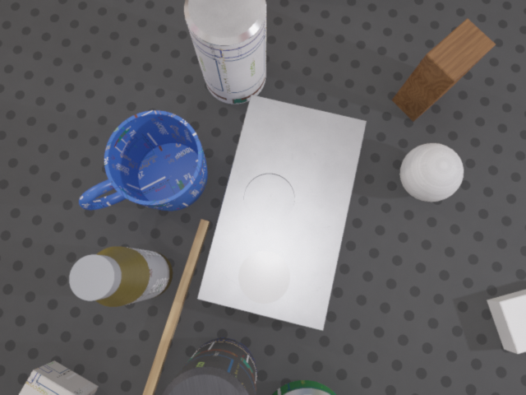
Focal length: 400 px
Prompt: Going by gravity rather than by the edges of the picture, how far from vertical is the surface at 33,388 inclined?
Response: 90 degrees

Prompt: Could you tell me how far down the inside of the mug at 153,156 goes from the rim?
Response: 2.7 in

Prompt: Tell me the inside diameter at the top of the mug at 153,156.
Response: 3.1 in

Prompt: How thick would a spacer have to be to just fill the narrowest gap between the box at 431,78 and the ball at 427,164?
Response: 1.3 in

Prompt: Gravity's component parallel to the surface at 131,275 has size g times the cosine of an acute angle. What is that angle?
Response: 20 degrees

